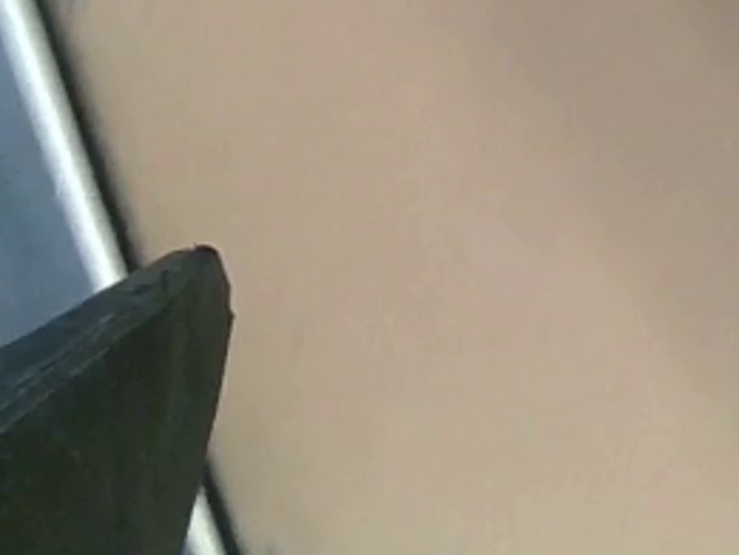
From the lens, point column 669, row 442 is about 29.1 centimeters away.
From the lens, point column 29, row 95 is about 39.9 centimeters away.
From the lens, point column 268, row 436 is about 41.0 centimeters away.
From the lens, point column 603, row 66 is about 25.4 centimeters away.
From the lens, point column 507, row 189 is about 29.0 centimeters away.
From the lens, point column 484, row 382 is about 32.7 centimeters away.
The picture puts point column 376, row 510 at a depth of 38.7 centimeters.
